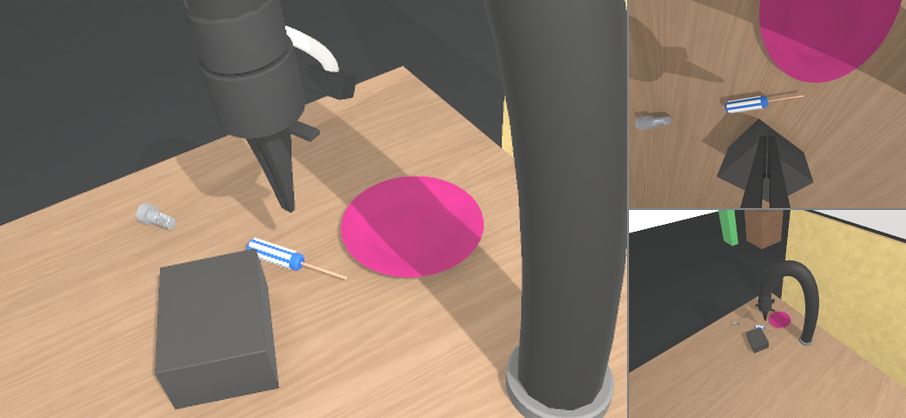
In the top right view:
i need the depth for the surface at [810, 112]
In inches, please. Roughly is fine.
The z-distance from the camera to the surface at [810, 112] is 8 inches.
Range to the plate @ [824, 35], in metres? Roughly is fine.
Seen from the camera, the plate @ [824, 35] lies at a depth of 0.16 metres.
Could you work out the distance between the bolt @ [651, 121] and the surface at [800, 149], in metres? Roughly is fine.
As the crow flies, the bolt @ [651, 121] to the surface at [800, 149] is 0.29 metres.
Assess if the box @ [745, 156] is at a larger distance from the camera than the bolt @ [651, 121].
no
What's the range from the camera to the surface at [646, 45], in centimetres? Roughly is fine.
The estimated depth of the surface at [646, 45] from the camera is 17 centimetres.
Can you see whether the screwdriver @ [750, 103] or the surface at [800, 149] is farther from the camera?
As for the screwdriver @ [750, 103] and the surface at [800, 149], the farther away is the surface at [800, 149].
